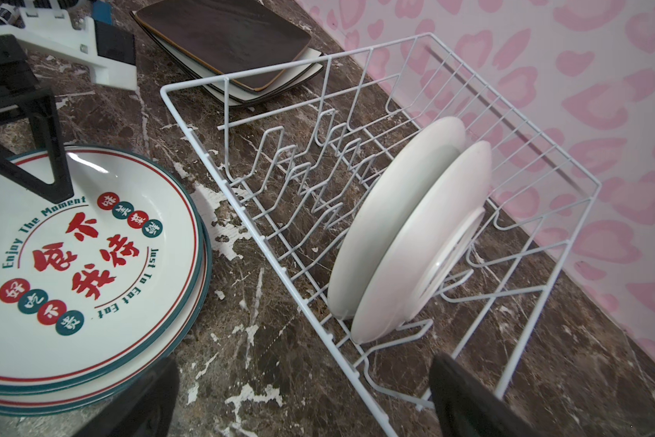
**If a grasp were aimed at the exact centre of this view, on which side of the printed round plate located at <79, 396> would the gripper close, right or left?**
right

**If this photo were flipped top-to-bottom, on which side would the round white plate located at <433, 148> appear, left or right?**
right

